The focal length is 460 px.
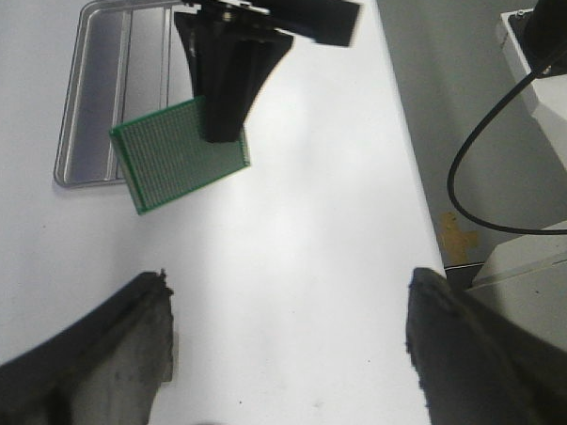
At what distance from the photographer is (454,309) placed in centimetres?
9.1

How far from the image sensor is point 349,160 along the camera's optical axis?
1.356 feet

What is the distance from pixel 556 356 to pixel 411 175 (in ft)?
1.117

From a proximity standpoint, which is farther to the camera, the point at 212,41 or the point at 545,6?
the point at 545,6

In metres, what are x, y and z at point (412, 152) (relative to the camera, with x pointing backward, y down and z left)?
(-0.412, -0.053, -0.115)

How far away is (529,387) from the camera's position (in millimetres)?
68

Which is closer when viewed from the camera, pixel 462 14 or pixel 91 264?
pixel 91 264

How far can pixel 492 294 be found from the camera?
803mm

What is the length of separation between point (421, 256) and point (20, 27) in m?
0.494

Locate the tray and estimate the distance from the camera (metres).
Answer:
(103, 47), 0.489 metres

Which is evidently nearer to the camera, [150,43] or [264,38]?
[264,38]

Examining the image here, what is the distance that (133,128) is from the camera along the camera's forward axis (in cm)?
24.2

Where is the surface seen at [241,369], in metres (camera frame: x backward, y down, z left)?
(-0.349, 0.117, 0.031)

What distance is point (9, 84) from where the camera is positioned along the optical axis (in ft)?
1.574

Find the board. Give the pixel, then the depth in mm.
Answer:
[178, 153], 260 mm

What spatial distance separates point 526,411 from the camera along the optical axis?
68 mm

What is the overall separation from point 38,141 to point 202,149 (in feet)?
0.869

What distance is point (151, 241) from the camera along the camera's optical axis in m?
0.397

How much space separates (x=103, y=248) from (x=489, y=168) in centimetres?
112.4
